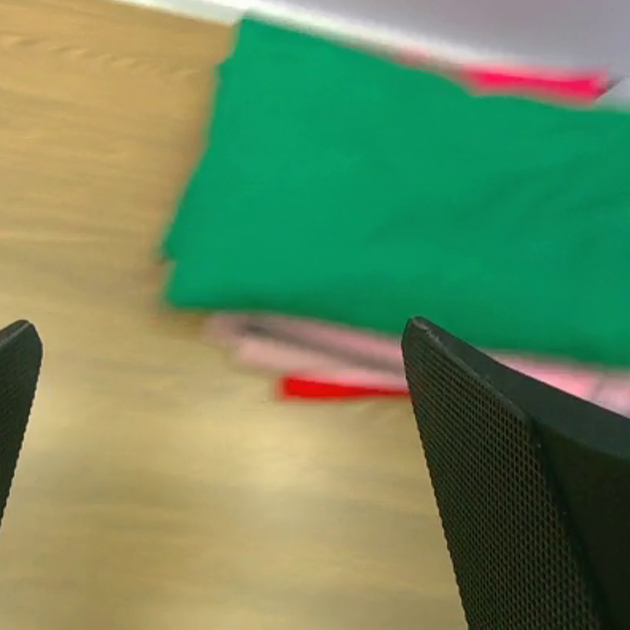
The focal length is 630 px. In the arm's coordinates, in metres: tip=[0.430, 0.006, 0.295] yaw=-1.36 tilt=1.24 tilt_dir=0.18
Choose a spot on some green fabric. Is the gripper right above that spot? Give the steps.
Green fabric: at (363, 193)
Spot straight below the gripper: (198, 435)
Gap right in the picture ≈ 0.094 m
Gap up in the picture ≈ 0.129 m
Picture right, in the arm's axes = (cos(yaw), sin(yaw)) = (cos(-1.36), sin(-1.36)) = (0.209, -0.978)
Picture up, in the arm's axes = (-sin(yaw), cos(yaw)) = (0.978, 0.209)
Move = gap right × picture right + gap up × picture up = 0.094 × (0.209, -0.978) + 0.129 × (0.978, 0.209) = (0.146, -0.065) m
Goal = tip + move = (0.430, 0.006) + (0.146, -0.065) = (0.576, -0.059) m
Distance to move = √(0.146² + (-0.065)²) = 0.160 m
Lined up (within 0.02 m)? 0.160 ≥ 0.02, so no
